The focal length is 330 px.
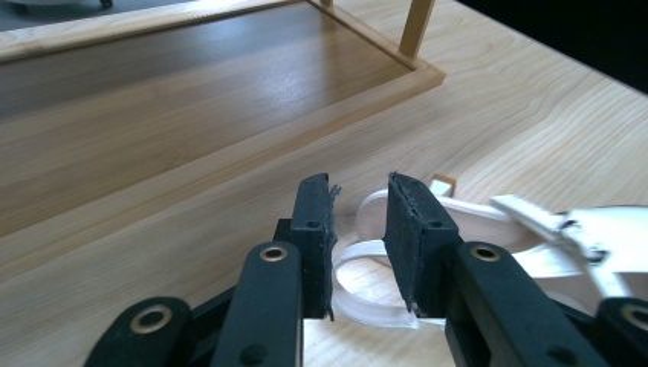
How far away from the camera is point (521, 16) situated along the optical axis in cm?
58.0

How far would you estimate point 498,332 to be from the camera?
0.052m

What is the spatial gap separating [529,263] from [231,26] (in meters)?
0.343

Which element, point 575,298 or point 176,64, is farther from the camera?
point 176,64

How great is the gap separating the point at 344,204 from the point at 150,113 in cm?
16.2

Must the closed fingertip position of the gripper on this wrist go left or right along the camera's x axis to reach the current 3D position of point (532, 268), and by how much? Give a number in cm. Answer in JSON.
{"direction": "right", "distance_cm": 6.3}

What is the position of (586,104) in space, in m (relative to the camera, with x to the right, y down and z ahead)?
(0.252, -0.075, 0.313)

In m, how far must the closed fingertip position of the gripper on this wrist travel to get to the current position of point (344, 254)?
0.037

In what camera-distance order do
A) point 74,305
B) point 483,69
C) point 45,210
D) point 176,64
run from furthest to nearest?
point 483,69, point 176,64, point 45,210, point 74,305

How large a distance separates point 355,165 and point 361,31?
0.191 meters

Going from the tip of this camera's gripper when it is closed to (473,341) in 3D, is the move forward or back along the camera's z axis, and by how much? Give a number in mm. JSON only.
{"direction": "back", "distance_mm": 46}

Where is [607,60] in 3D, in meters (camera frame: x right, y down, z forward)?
(0.469, -0.202, 0.541)

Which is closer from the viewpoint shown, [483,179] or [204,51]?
[483,179]

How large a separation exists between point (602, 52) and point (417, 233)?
678 millimetres

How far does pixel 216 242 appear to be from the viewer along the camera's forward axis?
0.188m

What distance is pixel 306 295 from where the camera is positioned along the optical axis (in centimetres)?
7.8

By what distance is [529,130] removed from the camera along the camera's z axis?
27.9 centimetres

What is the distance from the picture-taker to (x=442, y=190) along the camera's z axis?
0.671 ft

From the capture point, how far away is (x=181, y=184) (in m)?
0.204

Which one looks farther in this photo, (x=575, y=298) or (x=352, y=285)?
(x=352, y=285)

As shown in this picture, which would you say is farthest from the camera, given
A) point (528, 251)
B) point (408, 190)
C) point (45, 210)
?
point (45, 210)

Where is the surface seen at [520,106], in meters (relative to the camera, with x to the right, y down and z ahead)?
(0.182, -0.070, 0.302)

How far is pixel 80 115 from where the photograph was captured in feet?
0.788

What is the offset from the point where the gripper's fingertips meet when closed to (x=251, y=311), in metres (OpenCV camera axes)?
(-0.023, 0.015, -0.057)

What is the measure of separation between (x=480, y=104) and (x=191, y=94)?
251mm

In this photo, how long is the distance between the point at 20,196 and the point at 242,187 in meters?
0.127

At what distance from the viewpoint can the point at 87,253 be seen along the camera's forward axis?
0.178 meters
